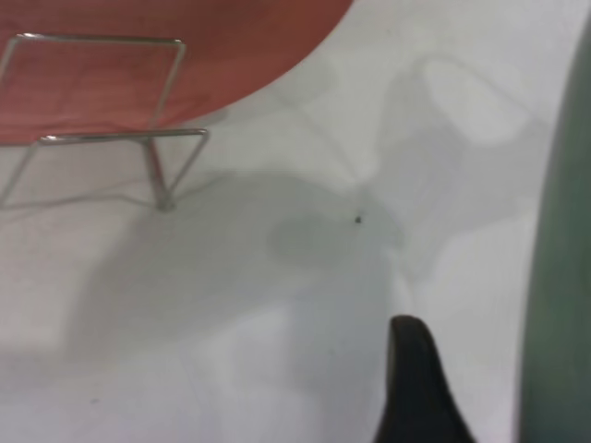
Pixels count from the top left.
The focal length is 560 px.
Q1. Estimate the true distance between the spot at pixel (41, 125) and the plate rack at (110, 138). In millimetres, please. Roughly is fine. Say it as you would aloud.
A1. thirty-two millimetres

Q2. What's the camera's distance to the salmon-pink plate at (139, 55)? In millimetres, please. Roughly is fine. Say it as you would aloud.
A2. two hundred sixty-nine millimetres

Q3. Is the spot at pixel (211, 140) set back farther from the camera than the spot at pixel (194, 59)?
A3. yes

Q4. Is the spot at pixel (41, 125) more in the foreground than the spot at pixel (293, 370)?
A4. yes

